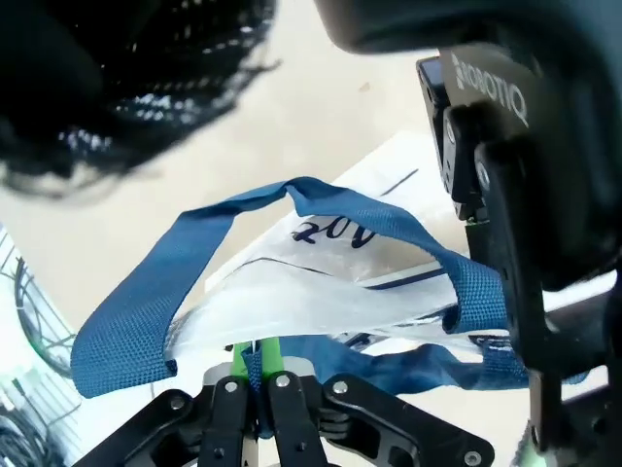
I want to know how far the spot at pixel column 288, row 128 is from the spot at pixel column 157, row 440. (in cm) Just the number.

30.5

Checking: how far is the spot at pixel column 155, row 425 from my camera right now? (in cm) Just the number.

7.8

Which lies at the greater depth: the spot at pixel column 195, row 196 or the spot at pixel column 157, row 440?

spot at pixel column 195, row 196

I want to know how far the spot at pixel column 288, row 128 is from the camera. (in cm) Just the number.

33.3

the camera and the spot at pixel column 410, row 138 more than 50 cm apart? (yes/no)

No.

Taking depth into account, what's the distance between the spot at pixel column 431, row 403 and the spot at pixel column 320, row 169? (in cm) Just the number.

28.3

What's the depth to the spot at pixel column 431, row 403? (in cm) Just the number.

35.2

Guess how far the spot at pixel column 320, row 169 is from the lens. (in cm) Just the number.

33.6

